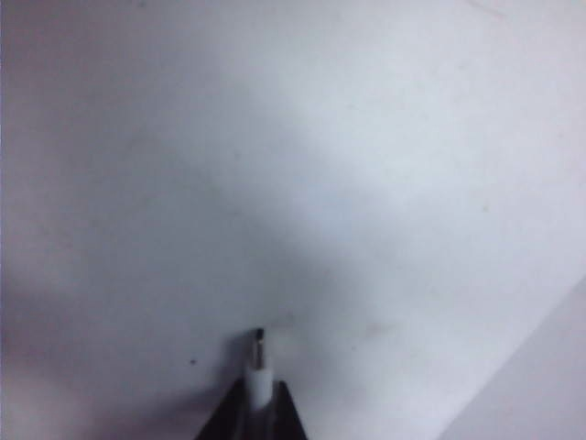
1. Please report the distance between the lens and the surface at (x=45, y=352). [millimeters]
Close to 90 millimeters.
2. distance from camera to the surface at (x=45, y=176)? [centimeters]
The surface at (x=45, y=176) sits about 8.1 centimeters away.
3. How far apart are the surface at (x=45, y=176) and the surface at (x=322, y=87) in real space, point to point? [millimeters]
About 57 millimeters apart.
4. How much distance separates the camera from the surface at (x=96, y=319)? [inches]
About 3.5 inches from the camera.
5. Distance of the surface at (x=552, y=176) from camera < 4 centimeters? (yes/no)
No.
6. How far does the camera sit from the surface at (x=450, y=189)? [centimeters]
Close to 9.1 centimeters.
